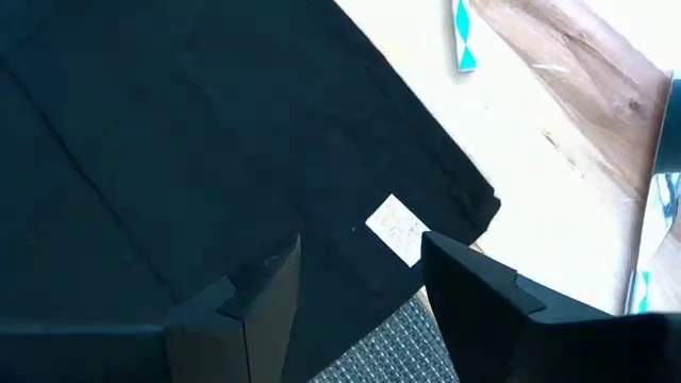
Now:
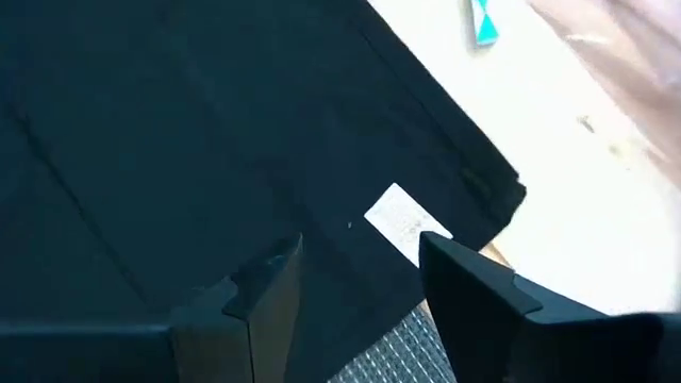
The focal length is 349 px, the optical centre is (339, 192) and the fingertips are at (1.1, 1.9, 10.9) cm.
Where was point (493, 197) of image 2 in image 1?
[473, 208]
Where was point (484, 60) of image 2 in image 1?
[465, 85]
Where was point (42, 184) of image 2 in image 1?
[72, 184]
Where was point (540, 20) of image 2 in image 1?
[510, 51]
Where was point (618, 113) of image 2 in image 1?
[574, 130]
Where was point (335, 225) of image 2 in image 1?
[339, 228]
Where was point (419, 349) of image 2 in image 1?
[417, 334]
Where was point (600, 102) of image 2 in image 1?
[559, 120]
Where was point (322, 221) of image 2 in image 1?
[328, 226]
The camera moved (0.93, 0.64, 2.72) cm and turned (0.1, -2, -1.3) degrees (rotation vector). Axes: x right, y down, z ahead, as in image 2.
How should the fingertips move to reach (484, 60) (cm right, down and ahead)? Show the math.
In image 1: (465, 85)
Lens distortion: small
Without the rotation = (465, 85) rotated by (-0.1, 2, 1.3) degrees = (481, 87)
Shift in y = 87 − 60 = 27 px
Pixels from centre = 87 − 192 = -105 px
Depth = (focal length × move down − pixels from centre × move ahead) / shift = (349 × 0.64 − (-105) × 2.72) / 27 = (223.36 − (-285.6)) / 27 = 508.96 / 27 = 18.9 cm
Right of the camera ≈ 8.0 cm
Down from the camera ≈ -7.2 cm
From the fingertips = (right, down, depth) − fingertips = (8.0, -7.2, 18.9) − (1.1, 1.9, 10.9) = (6.9, -9.1, 8.0) cm
Between the fingers? no
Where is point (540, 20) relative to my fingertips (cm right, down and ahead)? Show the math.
In image 1: (510, 51)
Lens distortion: small
Without the rotation = (510, 51) rotated by (-0.1, 2, 1.3) degrees = (528, 53)
Shift in y = 53 − 20 = 33 px
Pixels from centre = 53 − 192 = -139 px
Depth = (focal length × move down − pixels from centre × move ahead) / shift = (349 × 0.64 − (-139) × 2.72) / 33 = (223.36 − (-378.08)) / 33 = 601.44 / 33 = 18.2 cm
Right of the camera ≈ 10.6 cm
Down from the camera ≈ -9.1 cm
From the fingertips = (right, down, depth) − fingertips = (10.6, -9.1, 18.2) − (1.1, 1.9, 10.9) = (9.5, -11.0, 7.3) cm
Between the fingers? no
